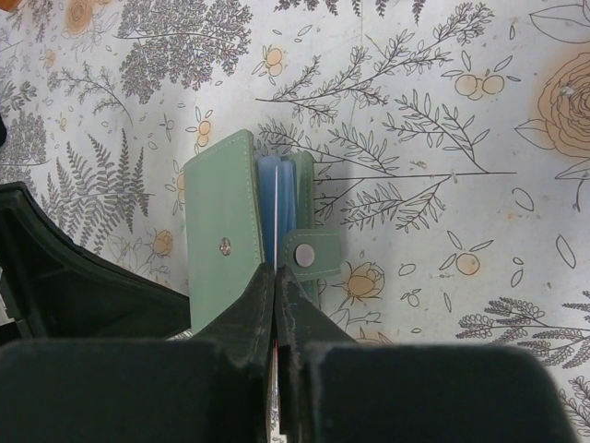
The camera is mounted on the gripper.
Input: Let me check the distance from the thin card @ (276, 221) to the surface at (472, 62). (Unit: centimetres)
Output: 10.9 cm
Input: In this picture, how far from the camera is the thin card @ (276, 221) (centimetres)?
Output: 16.9 cm
Input: Am I right that the surface at (199, 245) is closer to the camera than the surface at (203, 147), or not?
Output: yes
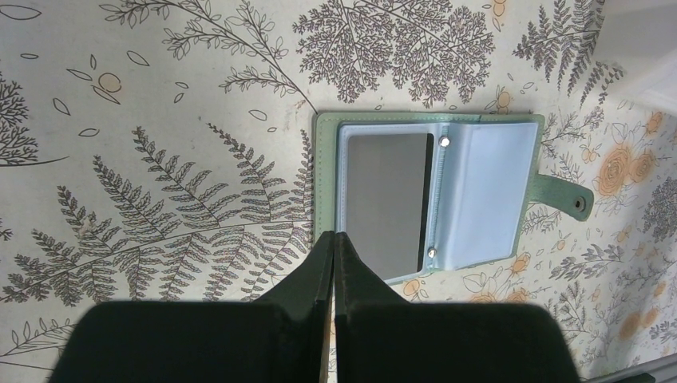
Input: Let me check the distance from the grey card @ (383, 204) to the holder @ (437, 194). (Unit: centimetres)
Output: 3.9 cm
Input: In this picture, how far from the camera is the holder @ (437, 194) (centimetres)?
Output: 20.6 cm
Input: Am I right that the grey card @ (383, 204) is closer to the camera than the surface at (40, 132), or not?
Output: no
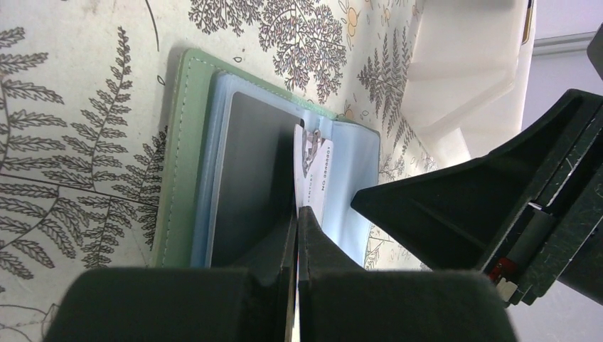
Input: Let me check the distance from the dark grey card @ (252, 178) to the silver-white credit card @ (311, 167). (Unit: centimetres)
Output: 4.2 cm
Input: In this picture, how far from the camera is the surface at (439, 70) (centimetres)?
Output: 23.7 cm
Input: Am I right that the surface at (3, 143) is closer to the camera than the dark grey card @ (252, 178), or not?
Output: yes
